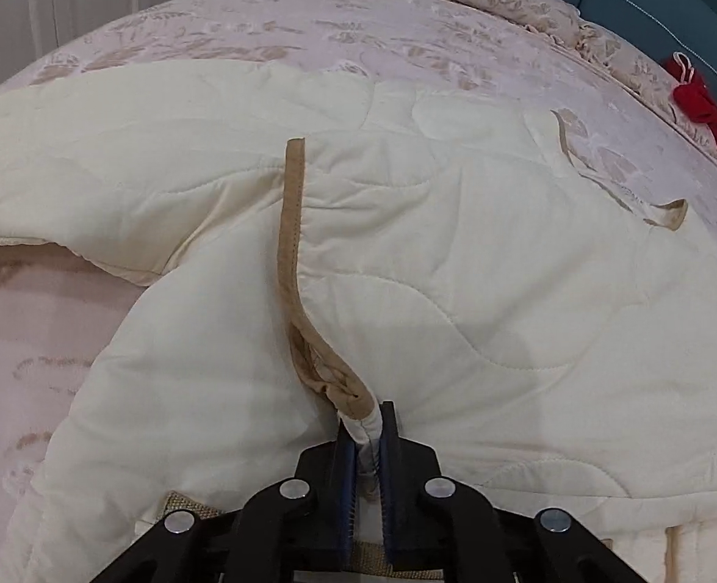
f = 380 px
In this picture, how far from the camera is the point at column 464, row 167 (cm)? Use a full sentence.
Looking through the camera, the point at column 464, row 167 is about 18.2cm away.
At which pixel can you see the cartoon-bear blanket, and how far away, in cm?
The camera can't see the cartoon-bear blanket from here.
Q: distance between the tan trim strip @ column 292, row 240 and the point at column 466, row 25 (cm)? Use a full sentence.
A straight line from the tan trim strip @ column 292, row 240 to the point at column 466, row 25 would be 75.8cm long.
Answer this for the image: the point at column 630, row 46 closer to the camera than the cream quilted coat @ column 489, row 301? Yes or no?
No.
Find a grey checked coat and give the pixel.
I can't spot any grey checked coat.
